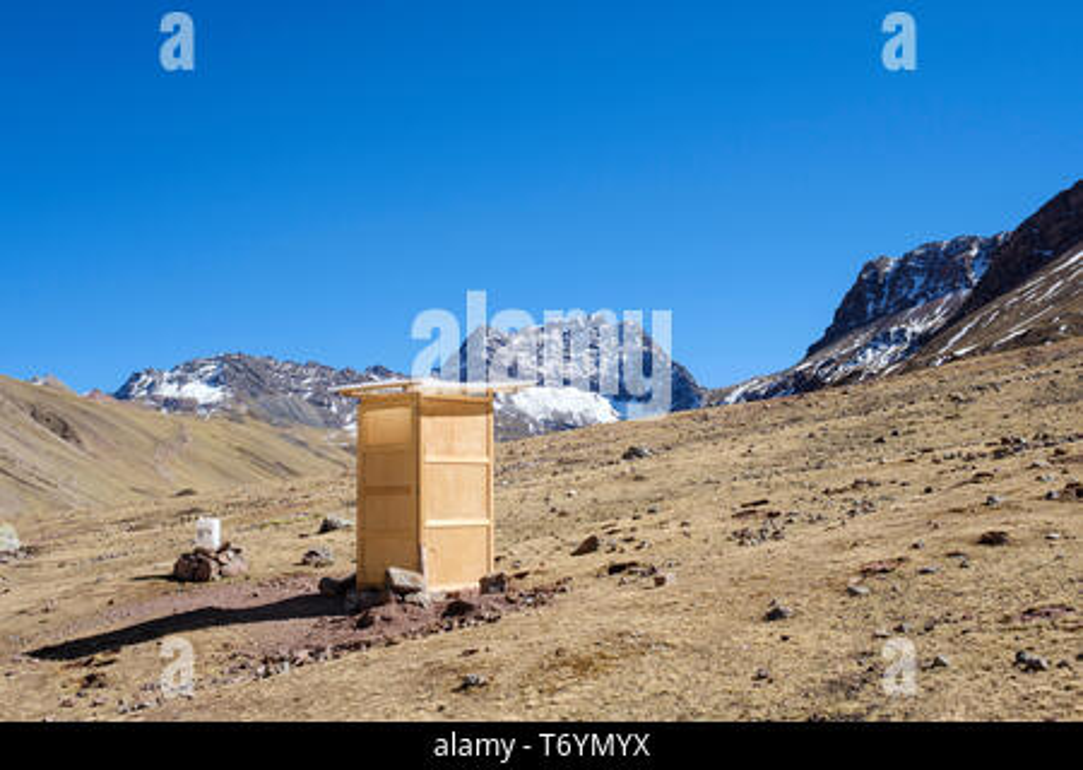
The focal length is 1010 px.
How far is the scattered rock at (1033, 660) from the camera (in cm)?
1037.5
